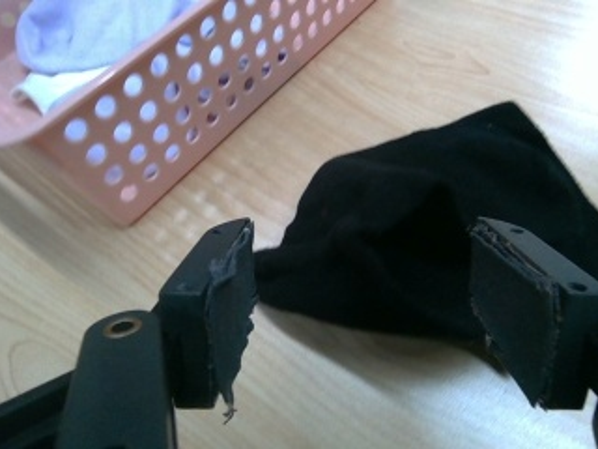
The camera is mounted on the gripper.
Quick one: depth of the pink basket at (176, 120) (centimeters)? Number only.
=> 20.9
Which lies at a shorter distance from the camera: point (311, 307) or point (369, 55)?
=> point (311, 307)
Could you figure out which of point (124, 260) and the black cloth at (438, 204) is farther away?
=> point (124, 260)
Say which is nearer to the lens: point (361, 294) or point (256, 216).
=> point (361, 294)
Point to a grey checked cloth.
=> not in the image
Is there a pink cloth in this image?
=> no
